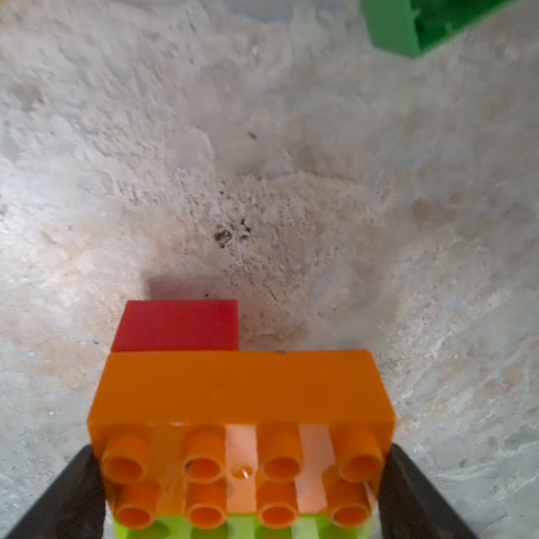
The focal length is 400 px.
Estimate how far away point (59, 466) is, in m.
0.159
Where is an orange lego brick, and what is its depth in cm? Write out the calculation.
Position in the image: (223, 434)
Endpoints: (92, 440), (391, 440)
Size in the image = 391 - 92 = 299 px
True size ~ 6.2 cm
Distance from the camera = focal length * true size / size in the image = 400 * 6.2 / 299 = 8.3 cm
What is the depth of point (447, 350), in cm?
16.7
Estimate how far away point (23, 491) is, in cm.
16.4
